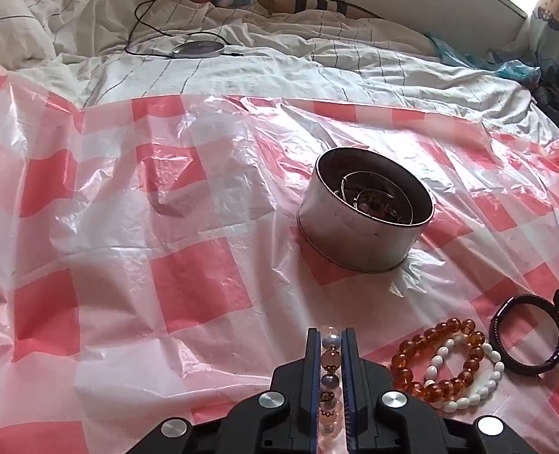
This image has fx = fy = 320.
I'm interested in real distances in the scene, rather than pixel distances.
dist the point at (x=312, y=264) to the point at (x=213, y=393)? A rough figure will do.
Around 4 in, point to point.
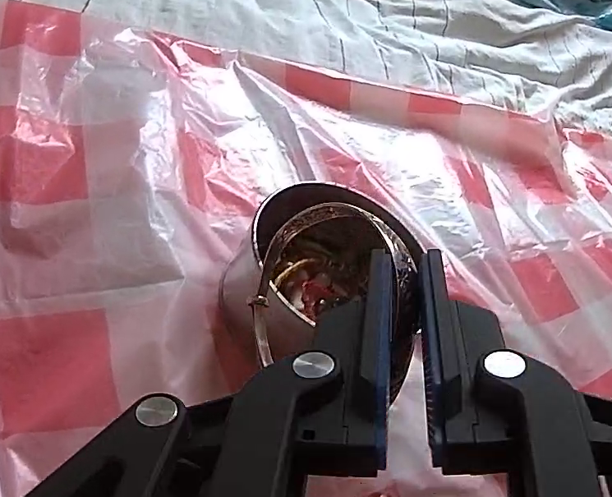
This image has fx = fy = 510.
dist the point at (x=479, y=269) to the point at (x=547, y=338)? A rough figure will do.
Around 3 in, point to point.
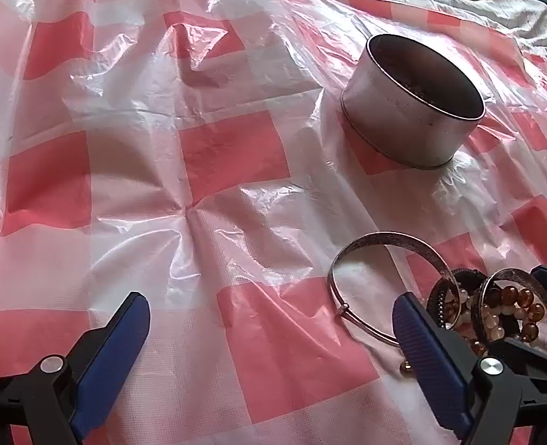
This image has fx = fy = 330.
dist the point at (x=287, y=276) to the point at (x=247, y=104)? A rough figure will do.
Around 4 in, point to point.
